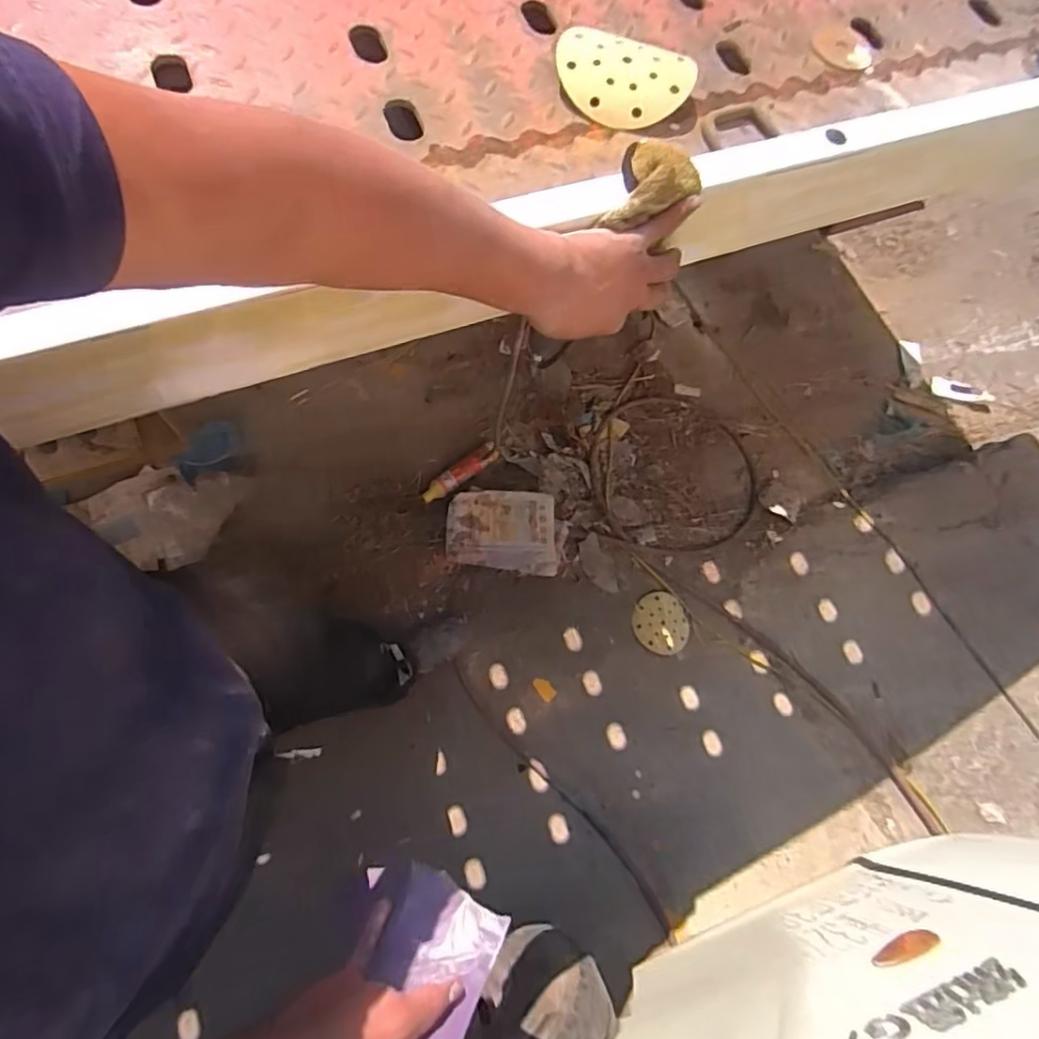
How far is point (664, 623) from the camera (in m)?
1.415
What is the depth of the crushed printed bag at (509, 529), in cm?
144.5
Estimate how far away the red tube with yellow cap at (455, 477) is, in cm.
154.1
